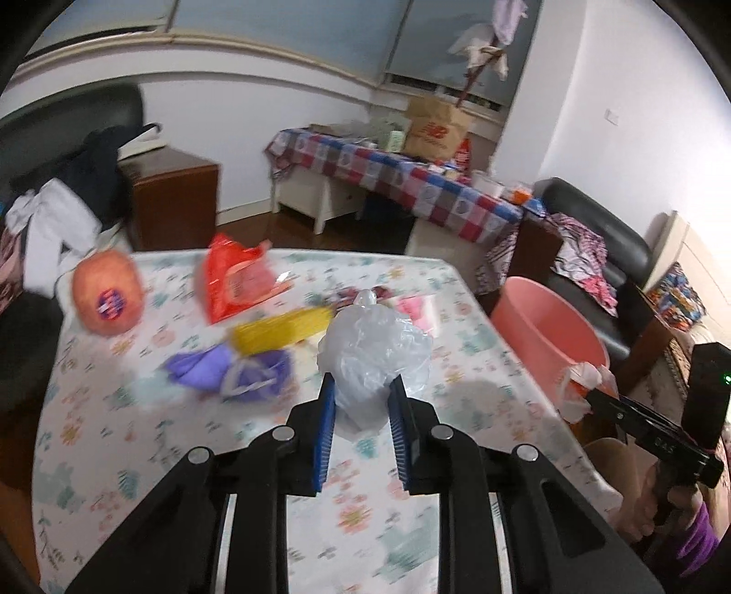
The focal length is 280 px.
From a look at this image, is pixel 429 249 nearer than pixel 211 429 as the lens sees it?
No

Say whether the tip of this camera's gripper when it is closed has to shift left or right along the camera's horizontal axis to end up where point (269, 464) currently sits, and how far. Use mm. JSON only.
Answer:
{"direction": "left", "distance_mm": 24}

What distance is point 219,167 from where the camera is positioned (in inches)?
17.00

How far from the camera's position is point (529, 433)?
229mm

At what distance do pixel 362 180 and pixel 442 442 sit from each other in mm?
1287

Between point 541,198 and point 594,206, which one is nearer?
point 594,206

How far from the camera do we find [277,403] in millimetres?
200

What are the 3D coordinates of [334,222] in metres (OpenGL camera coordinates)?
(-0.180, 0.543, -1.674)

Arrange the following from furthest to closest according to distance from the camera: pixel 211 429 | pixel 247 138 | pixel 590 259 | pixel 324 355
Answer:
pixel 247 138 → pixel 590 259 → pixel 211 429 → pixel 324 355

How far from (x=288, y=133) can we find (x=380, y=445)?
155.4 centimetres

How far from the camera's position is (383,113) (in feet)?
5.535

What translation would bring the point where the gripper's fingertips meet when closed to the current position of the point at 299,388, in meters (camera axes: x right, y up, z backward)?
(-0.051, -0.028, -0.086)

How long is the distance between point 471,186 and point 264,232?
1.054 meters

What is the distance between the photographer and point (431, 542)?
13.9cm

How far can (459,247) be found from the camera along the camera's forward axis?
1.142 meters

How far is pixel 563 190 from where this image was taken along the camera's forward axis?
1135 mm

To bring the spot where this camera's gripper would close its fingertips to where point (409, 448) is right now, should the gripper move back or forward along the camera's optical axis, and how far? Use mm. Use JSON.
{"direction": "back", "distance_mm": 58}

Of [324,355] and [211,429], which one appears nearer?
[324,355]

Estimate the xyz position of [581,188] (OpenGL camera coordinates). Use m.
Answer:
(1.279, 0.718, -1.165)

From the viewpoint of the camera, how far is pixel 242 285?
10.50 inches

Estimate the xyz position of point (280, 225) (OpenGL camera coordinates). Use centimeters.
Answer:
(-46.3, 47.9, -148.4)

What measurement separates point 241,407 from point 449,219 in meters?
1.082

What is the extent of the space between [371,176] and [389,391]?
1225 millimetres

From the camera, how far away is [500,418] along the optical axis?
0.785 ft

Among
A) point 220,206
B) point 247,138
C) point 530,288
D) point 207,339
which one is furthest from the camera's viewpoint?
point 220,206

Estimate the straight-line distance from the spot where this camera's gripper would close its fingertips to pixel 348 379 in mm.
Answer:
19

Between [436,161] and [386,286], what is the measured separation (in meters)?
1.183
